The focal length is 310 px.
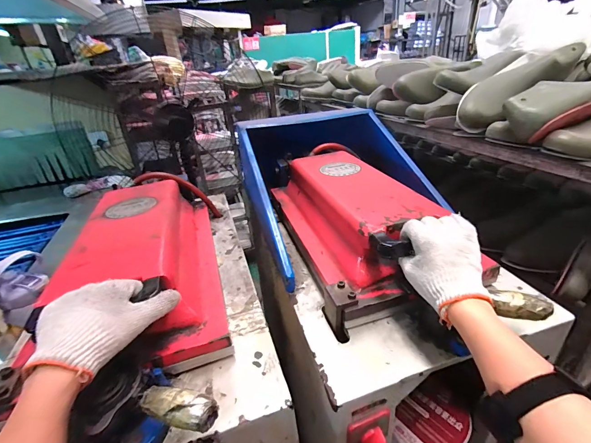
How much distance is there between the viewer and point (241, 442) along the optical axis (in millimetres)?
385

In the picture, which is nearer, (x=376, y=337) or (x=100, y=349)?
(x=100, y=349)

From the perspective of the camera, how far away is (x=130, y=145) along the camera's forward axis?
1.538 meters

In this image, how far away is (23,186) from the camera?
5.084 ft

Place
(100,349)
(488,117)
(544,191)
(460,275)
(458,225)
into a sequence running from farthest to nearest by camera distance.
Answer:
(544,191) → (488,117) → (458,225) → (460,275) → (100,349)

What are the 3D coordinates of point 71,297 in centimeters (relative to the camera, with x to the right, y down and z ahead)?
(-25.2, 8.5, 35.3)

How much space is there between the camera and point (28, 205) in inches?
58.13

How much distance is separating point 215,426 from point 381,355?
0.230 m

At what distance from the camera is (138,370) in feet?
1.206

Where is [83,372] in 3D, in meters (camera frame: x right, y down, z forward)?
(-0.204, 0.145, 0.303)

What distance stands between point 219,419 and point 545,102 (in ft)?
2.234

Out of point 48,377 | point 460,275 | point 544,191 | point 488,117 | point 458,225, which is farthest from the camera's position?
point 544,191

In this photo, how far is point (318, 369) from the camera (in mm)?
426

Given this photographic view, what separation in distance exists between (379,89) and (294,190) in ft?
1.405

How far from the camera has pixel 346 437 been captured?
1.374ft

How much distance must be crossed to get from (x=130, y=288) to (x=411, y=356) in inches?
14.98

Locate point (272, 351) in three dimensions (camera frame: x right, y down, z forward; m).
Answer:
(-0.033, 0.191, 0.457)

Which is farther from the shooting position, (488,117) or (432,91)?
(432,91)

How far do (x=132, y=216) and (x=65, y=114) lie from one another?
1.392 metres

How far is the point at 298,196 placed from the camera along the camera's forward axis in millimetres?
768

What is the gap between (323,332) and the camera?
18.81 inches

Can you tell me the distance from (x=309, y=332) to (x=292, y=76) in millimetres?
1955

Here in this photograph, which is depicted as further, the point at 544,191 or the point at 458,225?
the point at 544,191
